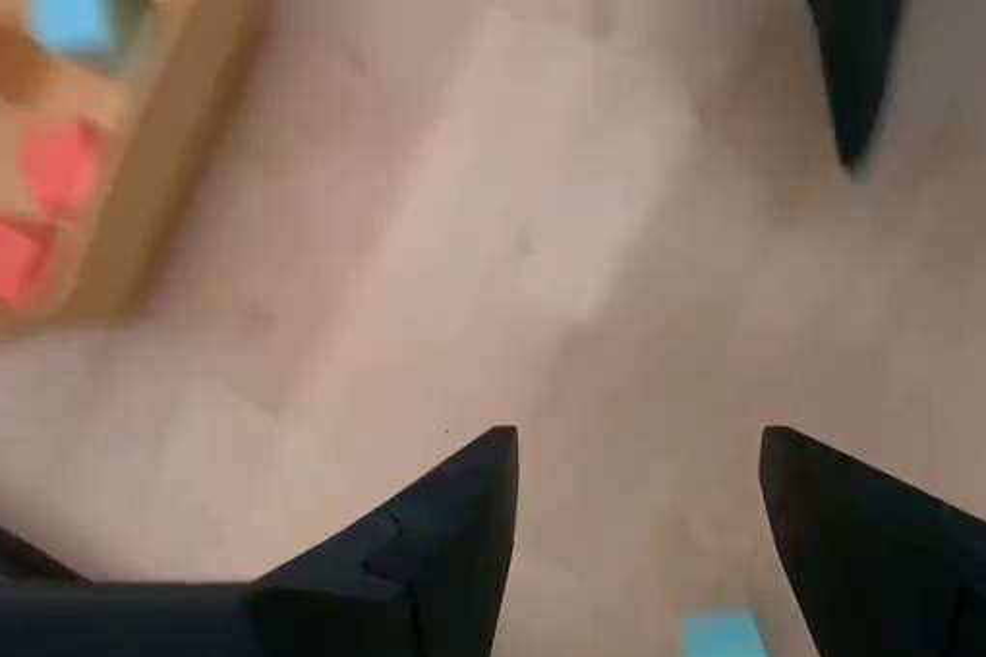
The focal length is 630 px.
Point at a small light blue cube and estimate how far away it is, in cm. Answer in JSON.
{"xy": [724, 650], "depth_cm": 22.3}
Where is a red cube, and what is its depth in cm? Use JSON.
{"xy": [6, 254], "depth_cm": 24.0}
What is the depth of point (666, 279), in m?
0.246
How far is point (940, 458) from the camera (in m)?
0.239
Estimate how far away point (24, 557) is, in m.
0.277
